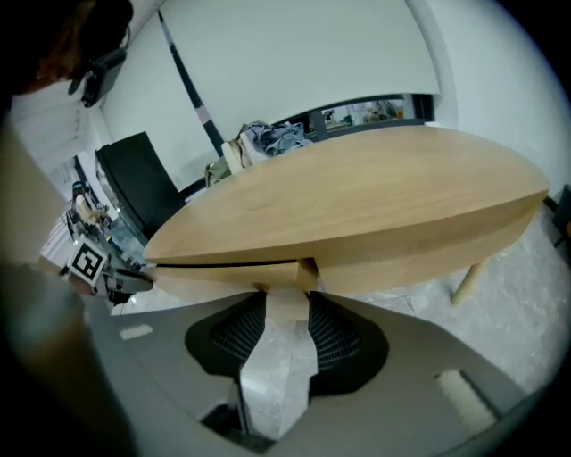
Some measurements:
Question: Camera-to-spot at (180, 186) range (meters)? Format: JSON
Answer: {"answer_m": 1.251}

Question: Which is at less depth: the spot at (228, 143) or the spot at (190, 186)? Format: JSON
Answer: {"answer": "spot at (228, 143)"}

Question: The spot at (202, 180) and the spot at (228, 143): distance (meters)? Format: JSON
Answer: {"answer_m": 0.724}

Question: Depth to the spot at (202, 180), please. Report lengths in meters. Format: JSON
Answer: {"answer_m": 1.252}

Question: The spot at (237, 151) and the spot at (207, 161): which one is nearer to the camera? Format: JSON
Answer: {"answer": "spot at (237, 151)"}

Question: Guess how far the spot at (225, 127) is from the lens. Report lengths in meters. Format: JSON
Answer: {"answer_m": 0.900}

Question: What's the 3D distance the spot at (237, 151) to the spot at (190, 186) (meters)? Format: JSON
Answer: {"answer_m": 0.944}

